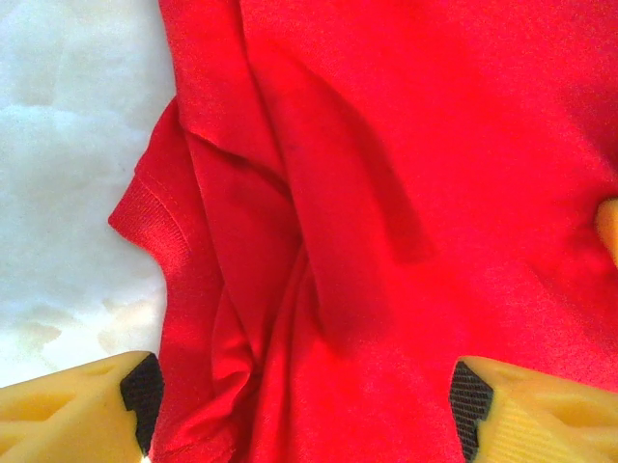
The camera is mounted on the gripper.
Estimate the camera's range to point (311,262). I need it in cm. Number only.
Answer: 13.9
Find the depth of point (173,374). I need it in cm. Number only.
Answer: 13.6
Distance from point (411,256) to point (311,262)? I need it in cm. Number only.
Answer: 3.8
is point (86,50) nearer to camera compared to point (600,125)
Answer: Yes.
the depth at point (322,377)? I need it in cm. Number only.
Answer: 13.8
